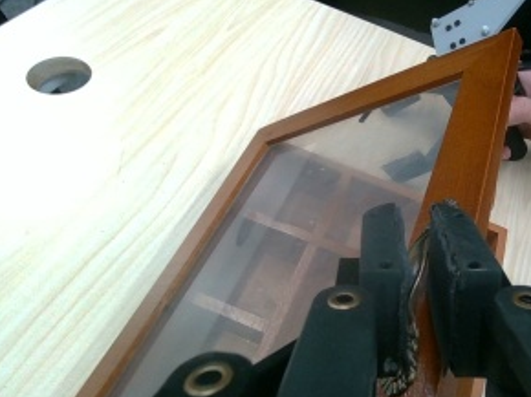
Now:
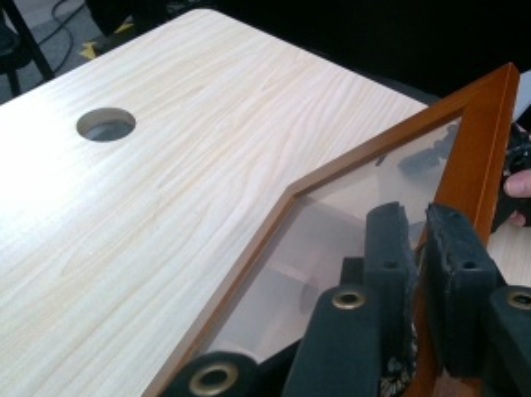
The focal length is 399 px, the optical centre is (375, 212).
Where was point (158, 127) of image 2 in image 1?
[116, 75]
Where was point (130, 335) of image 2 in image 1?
[103, 290]
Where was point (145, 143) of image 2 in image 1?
[104, 93]
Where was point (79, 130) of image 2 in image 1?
[30, 83]
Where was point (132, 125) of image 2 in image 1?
[88, 74]
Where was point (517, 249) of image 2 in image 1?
[503, 184]
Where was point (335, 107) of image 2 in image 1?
[308, 43]
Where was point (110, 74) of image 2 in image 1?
[58, 19]
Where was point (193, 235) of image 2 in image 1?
[161, 186]
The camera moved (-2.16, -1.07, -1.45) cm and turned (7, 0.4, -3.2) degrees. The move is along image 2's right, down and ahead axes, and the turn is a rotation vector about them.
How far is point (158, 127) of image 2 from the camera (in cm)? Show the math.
Match in image 1: (116, 75)
Lens distortion: small
With the camera's turn undone = (116, 75) rotated by (-7, -0.4, 3.2) degrees = (128, 113)
Parallax in x = 128 - 158 = -30 px
Pixels from centre = 128 - 375 = -247 px
Depth = (focal length * move right - pixels from centre * move ahead) / parallax = (399 * (-2.16) - (-247) * (-1.45)) / (-30) = (-861.84 - 358.15) / (-30) = -1219.99 / (-30) = 40.7 cm
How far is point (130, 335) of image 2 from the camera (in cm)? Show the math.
Match in image 1: (103, 290)
Lens distortion: small
With the camera's turn undone = (103, 290) rotated by (-7, -0.4, 3.2) degrees = (85, 326)
Parallax in x = 85 - 130 = -45 px
Pixels from centre = 85 - 375 = -290 px
Depth = (focal length * move right - pixels from centre * move ahead) / parallax = (399 * (-2.16) - (-290) * (-1.45)) / (-45) = (-861.84 - 420.5) / (-45) = -1282.34 / (-45) = 28.5 cm
